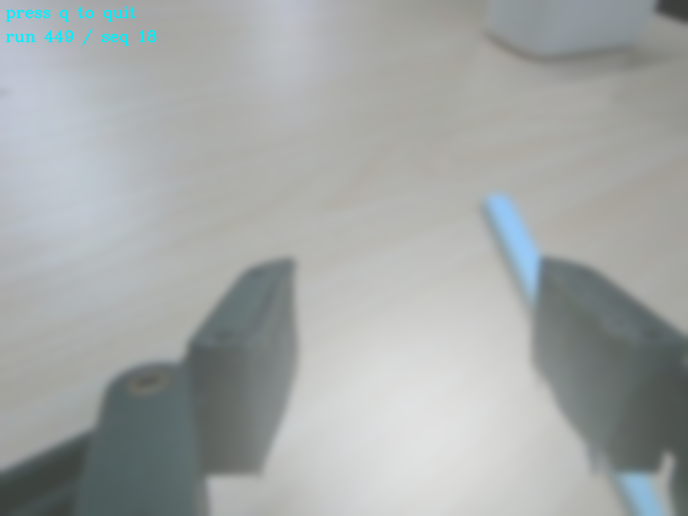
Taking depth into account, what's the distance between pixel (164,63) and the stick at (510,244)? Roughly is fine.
~22 cm

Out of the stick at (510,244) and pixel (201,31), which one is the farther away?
Probably pixel (201,31).

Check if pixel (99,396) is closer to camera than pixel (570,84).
Yes.

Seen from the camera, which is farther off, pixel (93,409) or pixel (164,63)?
Pixel (164,63) is deeper.

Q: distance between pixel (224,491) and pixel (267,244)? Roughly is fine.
About 9 cm.

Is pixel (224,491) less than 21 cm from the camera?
Yes.

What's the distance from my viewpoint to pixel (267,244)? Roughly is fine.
Depth: 18 cm.

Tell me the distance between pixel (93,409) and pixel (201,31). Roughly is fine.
I get 27 cm.

